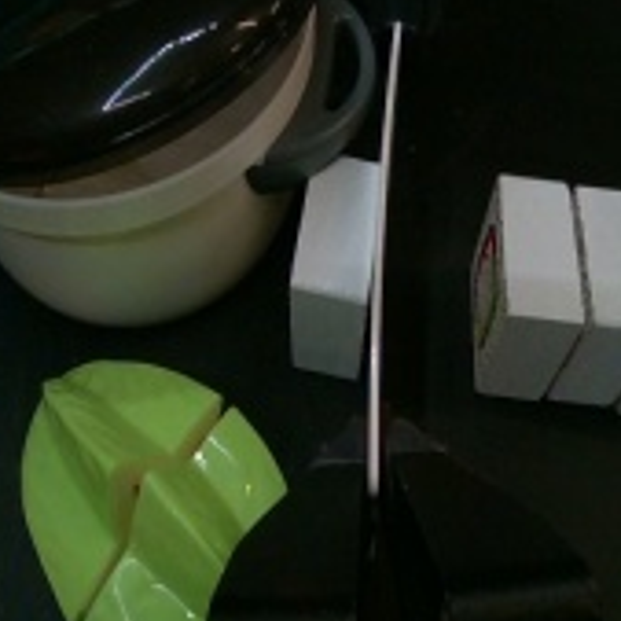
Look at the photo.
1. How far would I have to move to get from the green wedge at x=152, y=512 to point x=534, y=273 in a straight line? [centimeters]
10.7 centimeters
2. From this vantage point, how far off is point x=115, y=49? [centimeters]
13.5 centimeters
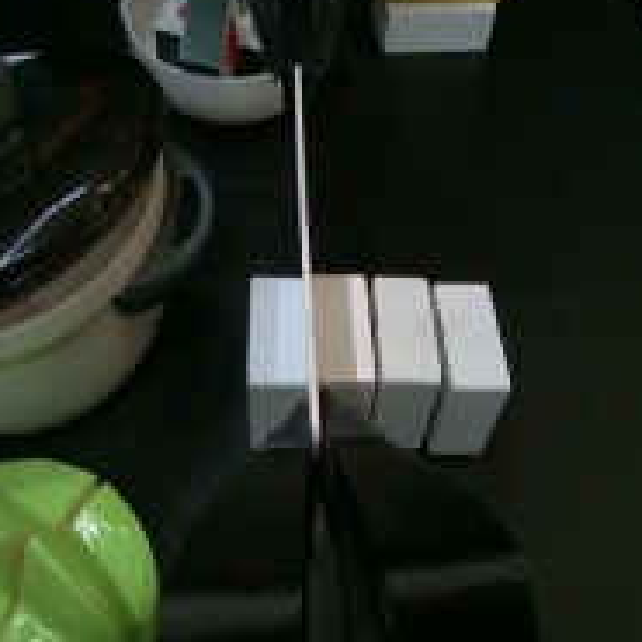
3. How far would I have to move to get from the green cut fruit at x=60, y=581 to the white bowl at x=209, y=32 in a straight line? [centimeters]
21.8 centimeters
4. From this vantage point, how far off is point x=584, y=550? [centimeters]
21.0 centimeters
